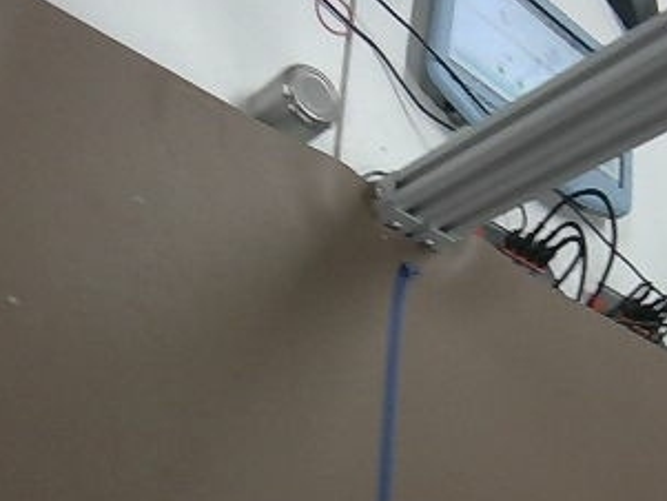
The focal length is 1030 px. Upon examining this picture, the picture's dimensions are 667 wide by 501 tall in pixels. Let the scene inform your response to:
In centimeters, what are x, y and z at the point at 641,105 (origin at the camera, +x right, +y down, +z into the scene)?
(17.6, -8.3, 58.7)

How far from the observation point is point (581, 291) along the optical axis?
1.008m

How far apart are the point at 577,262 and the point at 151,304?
55.2 cm

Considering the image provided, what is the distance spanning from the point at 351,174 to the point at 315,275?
9.2 cm

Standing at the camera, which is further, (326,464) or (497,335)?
(497,335)

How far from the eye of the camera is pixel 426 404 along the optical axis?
71.0 cm

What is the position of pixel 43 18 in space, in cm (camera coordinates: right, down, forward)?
(-16.8, -13.4, 62.4)

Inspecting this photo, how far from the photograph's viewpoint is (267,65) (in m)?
0.860

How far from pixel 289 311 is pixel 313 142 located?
238 mm

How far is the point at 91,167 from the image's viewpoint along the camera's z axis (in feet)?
1.999

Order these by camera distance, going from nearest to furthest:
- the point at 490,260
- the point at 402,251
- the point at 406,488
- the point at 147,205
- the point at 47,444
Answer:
1. the point at 47,444
2. the point at 147,205
3. the point at 406,488
4. the point at 402,251
5. the point at 490,260

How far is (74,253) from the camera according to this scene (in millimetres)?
582

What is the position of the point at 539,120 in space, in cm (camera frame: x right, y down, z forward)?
(12.5, -7.8, 62.4)

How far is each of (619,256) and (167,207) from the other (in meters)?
0.621

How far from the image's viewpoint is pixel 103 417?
558mm

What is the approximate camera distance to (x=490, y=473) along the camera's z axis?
0.726 meters

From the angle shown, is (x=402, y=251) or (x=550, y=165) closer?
(x=550, y=165)

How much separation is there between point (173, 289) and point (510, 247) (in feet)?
1.430

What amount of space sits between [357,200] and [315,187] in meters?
0.037

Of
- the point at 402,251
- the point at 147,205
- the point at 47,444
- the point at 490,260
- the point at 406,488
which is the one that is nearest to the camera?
the point at 47,444

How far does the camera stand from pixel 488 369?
2.503 ft

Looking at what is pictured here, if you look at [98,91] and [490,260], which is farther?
[490,260]

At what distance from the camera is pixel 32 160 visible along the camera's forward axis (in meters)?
0.587
